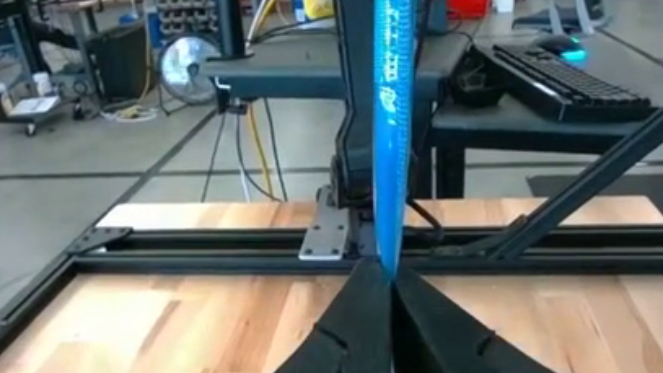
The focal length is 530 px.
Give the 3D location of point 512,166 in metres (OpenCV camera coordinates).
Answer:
(0.940, -0.101, 2.717)

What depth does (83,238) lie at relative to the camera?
68.1cm

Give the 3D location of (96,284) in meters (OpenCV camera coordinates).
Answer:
(-0.274, 0.114, 0.619)

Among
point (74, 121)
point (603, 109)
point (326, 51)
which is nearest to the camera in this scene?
point (603, 109)

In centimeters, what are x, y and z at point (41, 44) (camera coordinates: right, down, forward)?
(-232.0, -113.4, 428.4)

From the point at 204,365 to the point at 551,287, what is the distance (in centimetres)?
35.4

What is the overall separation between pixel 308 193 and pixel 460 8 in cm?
144.7

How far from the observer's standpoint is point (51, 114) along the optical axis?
162.94 inches

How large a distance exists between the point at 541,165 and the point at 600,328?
94.49 inches

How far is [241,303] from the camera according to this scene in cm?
56.4

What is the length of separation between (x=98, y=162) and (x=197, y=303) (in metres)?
3.028

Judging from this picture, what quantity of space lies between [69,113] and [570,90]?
13.642 ft

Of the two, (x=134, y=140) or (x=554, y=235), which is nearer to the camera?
(x=554, y=235)

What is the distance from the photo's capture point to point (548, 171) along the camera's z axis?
2.643 m

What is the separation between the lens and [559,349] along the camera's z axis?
460 millimetres

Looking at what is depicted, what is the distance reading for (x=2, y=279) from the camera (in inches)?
88.39

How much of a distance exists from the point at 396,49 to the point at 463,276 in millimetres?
506

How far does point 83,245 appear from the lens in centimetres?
66.7

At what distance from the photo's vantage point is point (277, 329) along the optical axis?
1.706ft

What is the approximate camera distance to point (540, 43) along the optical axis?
1.110 meters

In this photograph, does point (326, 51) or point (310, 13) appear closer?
point (326, 51)

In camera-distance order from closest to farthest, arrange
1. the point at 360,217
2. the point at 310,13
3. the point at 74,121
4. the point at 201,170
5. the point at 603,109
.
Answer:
the point at 360,217, the point at 603,109, the point at 310,13, the point at 201,170, the point at 74,121
